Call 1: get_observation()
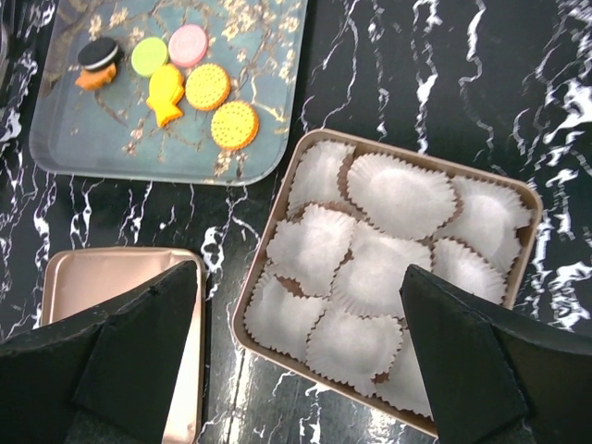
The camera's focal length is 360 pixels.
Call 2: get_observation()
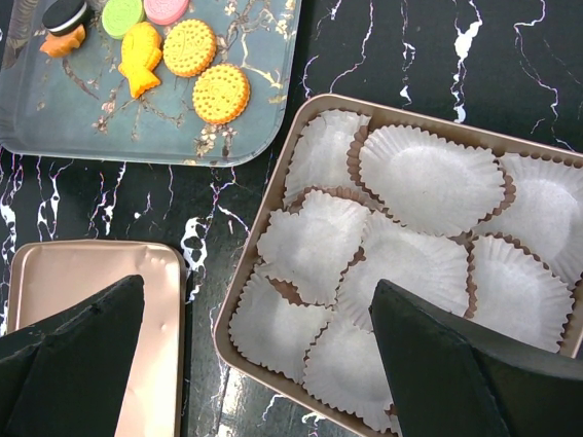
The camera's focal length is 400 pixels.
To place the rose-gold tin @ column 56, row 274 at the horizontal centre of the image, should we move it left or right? Right.
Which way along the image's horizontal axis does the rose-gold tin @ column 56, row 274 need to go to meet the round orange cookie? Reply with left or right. Right.
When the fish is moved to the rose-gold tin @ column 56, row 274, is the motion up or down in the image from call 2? Down.
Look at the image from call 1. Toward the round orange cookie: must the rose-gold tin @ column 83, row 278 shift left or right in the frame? Right.
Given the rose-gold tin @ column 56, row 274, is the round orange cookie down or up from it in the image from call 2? Up.
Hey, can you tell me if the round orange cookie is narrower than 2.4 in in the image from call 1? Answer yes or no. Yes.
